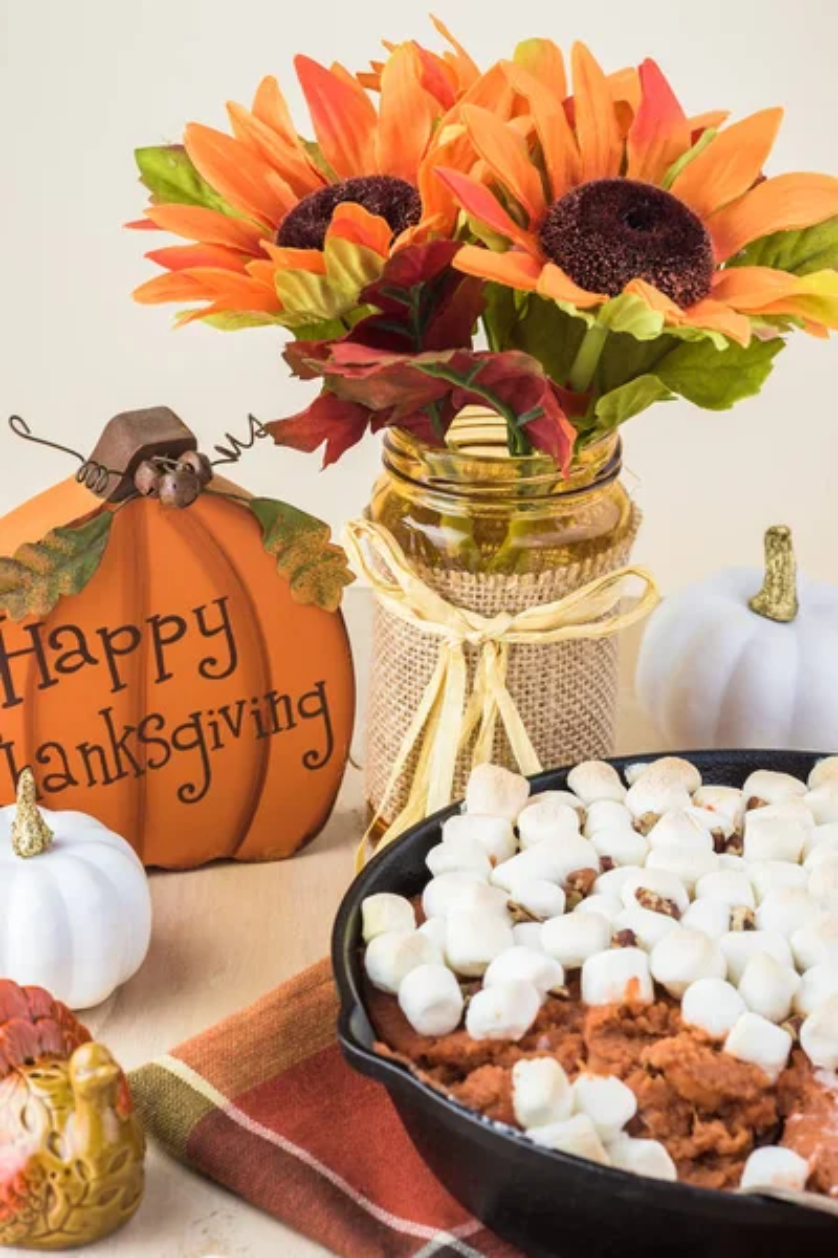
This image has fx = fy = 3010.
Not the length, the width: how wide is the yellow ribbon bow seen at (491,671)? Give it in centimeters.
roughly 10.9 cm

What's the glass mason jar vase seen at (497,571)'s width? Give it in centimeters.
roughly 9.3 cm

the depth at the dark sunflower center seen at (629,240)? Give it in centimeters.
roughly 105.9 cm

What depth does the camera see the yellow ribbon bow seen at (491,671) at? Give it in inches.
roughly 45.3 in

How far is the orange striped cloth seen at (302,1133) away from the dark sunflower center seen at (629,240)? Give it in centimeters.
roughly 33.2 cm

